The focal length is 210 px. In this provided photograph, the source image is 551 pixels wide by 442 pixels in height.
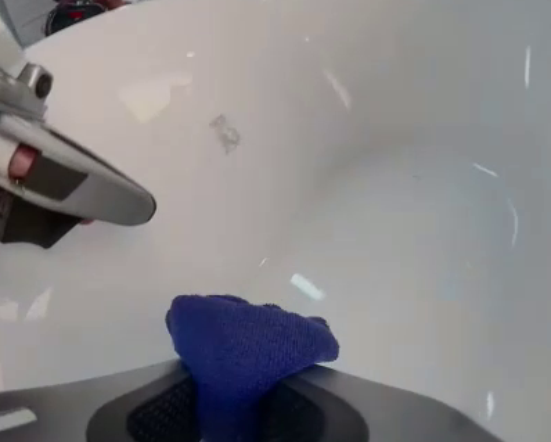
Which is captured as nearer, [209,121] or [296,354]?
[296,354]

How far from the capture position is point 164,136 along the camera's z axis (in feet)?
0.824

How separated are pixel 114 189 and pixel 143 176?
162mm

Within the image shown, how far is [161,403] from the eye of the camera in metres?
0.049

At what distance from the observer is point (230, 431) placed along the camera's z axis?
0.060m

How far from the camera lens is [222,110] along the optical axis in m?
0.311

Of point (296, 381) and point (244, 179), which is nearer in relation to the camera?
point (296, 381)

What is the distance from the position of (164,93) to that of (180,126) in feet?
0.177

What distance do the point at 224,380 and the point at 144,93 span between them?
1.070 feet

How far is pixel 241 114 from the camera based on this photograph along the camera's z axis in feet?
1.105

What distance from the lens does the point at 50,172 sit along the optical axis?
2.71 inches

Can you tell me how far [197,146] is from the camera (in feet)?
0.938

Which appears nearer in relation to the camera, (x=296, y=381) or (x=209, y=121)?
(x=296, y=381)

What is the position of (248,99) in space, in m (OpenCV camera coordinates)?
(-0.040, -0.214, 0.344)

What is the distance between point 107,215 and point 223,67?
12.93 inches

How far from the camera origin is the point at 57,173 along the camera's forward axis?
0.235 feet

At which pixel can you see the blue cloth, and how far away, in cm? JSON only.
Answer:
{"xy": [249, 344], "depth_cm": 6.9}

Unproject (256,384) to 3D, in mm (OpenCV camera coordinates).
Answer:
(-5, 61, 64)
